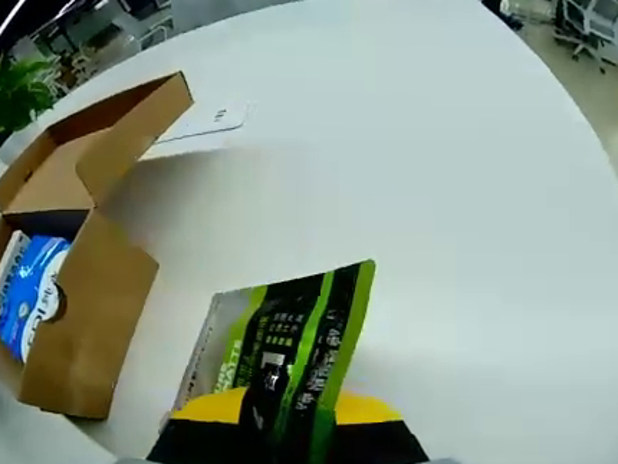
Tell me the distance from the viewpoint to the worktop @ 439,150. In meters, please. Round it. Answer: 0.25 m from the camera.
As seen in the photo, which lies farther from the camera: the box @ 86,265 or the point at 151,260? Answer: The point at 151,260, by depth.
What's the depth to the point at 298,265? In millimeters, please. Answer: The camera is 221 mm from the point at 298,265.
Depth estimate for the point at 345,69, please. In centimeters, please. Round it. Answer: Roughly 37 cm from the viewpoint.
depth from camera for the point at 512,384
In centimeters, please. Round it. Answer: 14 cm.
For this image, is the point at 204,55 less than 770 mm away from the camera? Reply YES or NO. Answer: YES
